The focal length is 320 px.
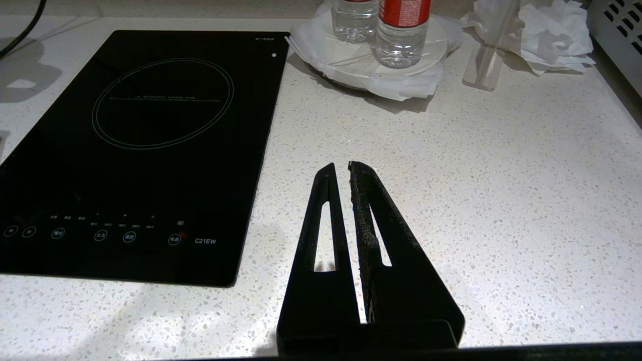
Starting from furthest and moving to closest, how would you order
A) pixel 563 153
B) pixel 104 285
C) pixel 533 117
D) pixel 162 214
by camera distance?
pixel 533 117
pixel 563 153
pixel 162 214
pixel 104 285

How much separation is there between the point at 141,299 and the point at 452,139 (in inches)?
14.81

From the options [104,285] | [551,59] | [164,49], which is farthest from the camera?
[164,49]

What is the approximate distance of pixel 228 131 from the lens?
15.97 inches

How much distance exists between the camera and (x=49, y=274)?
0.993 ft

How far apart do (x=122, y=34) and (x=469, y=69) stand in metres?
0.567

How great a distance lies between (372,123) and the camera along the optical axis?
41.6 centimetres

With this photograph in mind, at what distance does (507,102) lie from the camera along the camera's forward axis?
1.432 feet

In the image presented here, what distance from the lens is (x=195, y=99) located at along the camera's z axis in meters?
0.443

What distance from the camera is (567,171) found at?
14.45 inches

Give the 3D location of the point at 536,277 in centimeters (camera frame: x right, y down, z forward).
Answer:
(19.7, 8.7, 29.6)

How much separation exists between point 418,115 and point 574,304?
25.9 centimetres

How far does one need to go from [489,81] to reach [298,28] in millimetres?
282

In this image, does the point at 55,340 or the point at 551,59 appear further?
the point at 551,59

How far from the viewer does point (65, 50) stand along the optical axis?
0.527 metres

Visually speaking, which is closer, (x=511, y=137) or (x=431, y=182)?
(x=431, y=182)

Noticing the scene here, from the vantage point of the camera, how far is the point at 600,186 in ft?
1.159

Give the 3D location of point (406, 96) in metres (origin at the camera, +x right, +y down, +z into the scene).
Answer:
(0.104, -0.106, 0.399)

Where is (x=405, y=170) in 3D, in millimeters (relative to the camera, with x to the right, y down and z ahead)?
(95, -14, 371)

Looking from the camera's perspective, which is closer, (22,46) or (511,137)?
(511,137)

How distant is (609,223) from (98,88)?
0.652 metres

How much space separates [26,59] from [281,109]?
1.425 feet

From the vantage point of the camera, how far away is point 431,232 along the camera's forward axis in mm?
325
